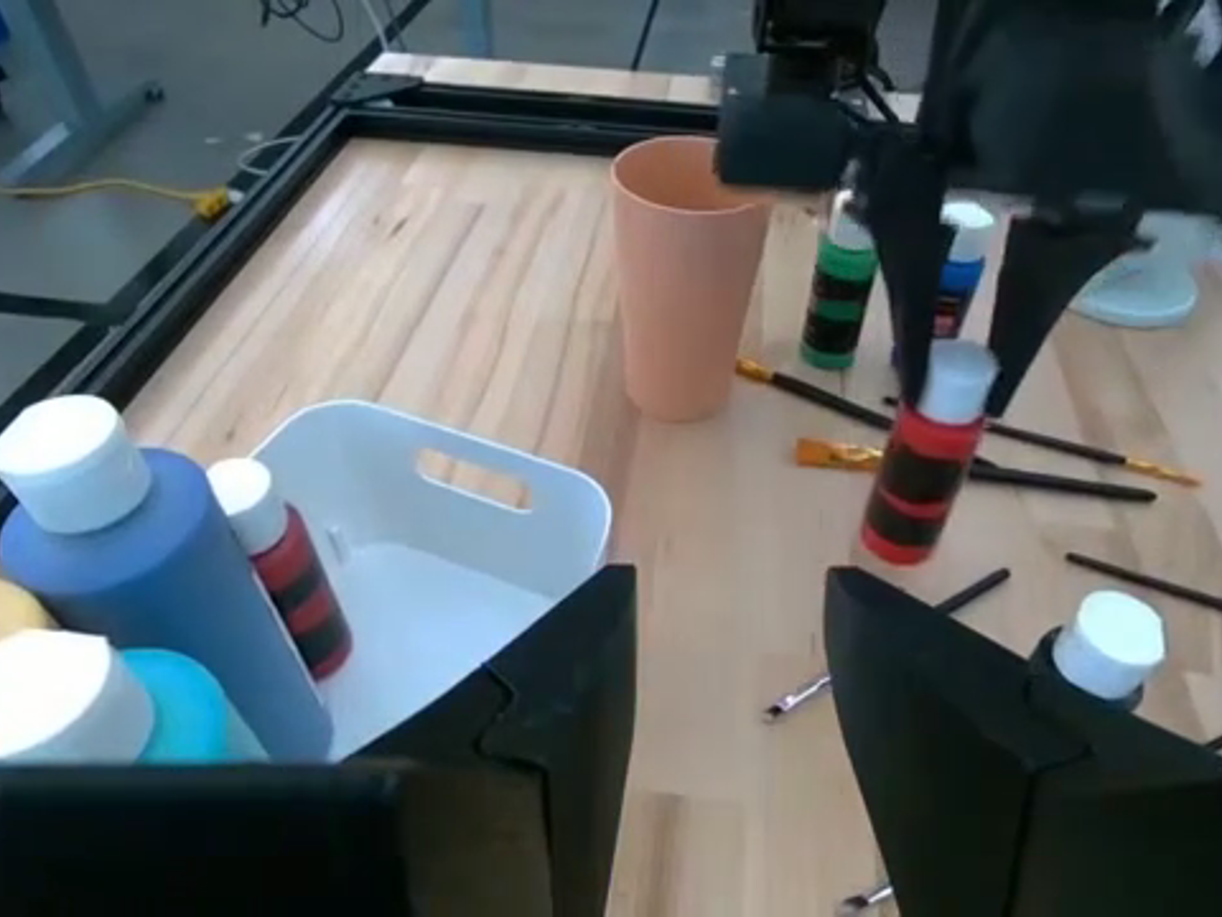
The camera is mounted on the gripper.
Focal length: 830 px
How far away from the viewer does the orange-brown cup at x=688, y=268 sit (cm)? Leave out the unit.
38
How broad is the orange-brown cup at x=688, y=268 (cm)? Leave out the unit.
7
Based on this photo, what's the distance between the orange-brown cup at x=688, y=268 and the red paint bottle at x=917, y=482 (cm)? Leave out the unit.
14
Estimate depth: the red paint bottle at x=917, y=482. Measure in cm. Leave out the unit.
32
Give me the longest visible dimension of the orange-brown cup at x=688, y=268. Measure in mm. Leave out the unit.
144
